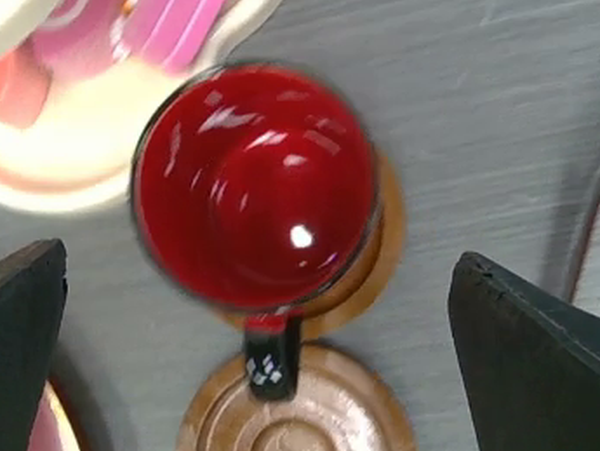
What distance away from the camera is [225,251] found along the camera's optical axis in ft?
0.904

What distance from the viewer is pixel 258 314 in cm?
23.2

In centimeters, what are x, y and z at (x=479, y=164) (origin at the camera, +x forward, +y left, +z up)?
(31.6, -8.2, 2.8)

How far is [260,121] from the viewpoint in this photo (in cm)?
26.5

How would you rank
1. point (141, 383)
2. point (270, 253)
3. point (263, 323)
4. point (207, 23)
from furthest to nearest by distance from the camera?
point (141, 383)
point (207, 23)
point (270, 253)
point (263, 323)

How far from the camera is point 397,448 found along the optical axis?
302 millimetres

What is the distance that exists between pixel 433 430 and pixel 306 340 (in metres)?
0.068

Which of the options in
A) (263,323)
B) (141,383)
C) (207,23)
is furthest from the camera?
(141,383)

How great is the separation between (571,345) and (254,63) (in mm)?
169

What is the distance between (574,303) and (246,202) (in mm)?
151

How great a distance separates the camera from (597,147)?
1.015ft

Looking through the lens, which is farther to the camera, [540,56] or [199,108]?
[540,56]

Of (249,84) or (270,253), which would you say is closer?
(249,84)

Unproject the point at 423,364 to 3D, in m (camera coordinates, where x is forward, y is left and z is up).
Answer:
(0.314, -0.055, -0.062)

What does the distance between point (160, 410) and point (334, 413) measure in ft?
0.279

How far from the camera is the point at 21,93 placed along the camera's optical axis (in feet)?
1.052

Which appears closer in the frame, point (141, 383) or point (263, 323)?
point (263, 323)

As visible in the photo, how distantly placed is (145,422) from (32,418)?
20.6 cm

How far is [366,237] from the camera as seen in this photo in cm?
22.8

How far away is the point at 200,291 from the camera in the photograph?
235 millimetres

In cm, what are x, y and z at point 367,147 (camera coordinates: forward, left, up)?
(22.6, -2.2, 2.6)

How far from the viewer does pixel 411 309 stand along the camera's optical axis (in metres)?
0.316

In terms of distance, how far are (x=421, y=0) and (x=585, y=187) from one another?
0.115 metres
